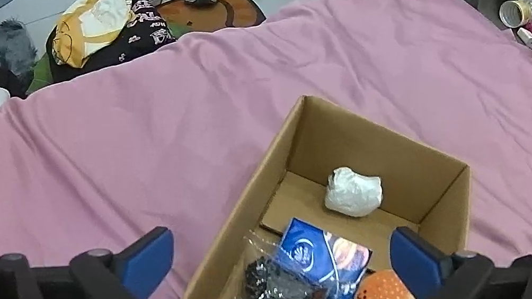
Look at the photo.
Q1. If the white crumpled wad at x=353, y=193 stays put, which way does the open cardboard box at x=443, y=204 go to reach it, right or left?
A1. left

Q2. Across the image, toward the blue packet at x=326, y=260, which way does the open cardboard box at x=443, y=204 need to go? Left or right?
A2. left

Q3. Is the width of the white crumpled wad at x=353, y=193 larger than 72 mm? Reply YES or NO.
A3. NO

Q4. Is the white crumpled wad at x=353, y=193 down or up from the blue packet at x=326, y=260, going by the image?
A4. up

Q5. In the photo, compared with the blue packet at x=326, y=260, is the open cardboard box at x=443, y=204 down or up?
A5. up

